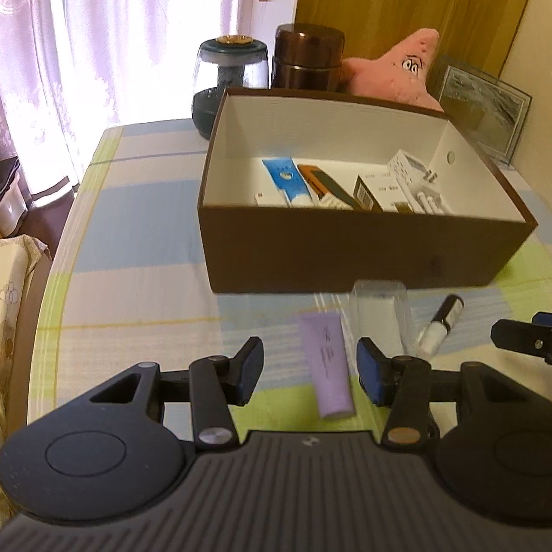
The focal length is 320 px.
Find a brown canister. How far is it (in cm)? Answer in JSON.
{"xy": [308, 57], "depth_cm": 40.1}
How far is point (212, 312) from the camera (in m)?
0.303
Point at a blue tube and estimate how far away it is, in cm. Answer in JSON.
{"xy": [287, 182], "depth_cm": 42.1}
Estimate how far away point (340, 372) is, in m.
0.264
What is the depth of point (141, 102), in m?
1.174
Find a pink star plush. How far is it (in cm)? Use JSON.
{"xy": [401, 66], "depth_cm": 46.9}
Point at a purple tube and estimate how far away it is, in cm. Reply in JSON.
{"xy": [328, 371], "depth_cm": 26.4}
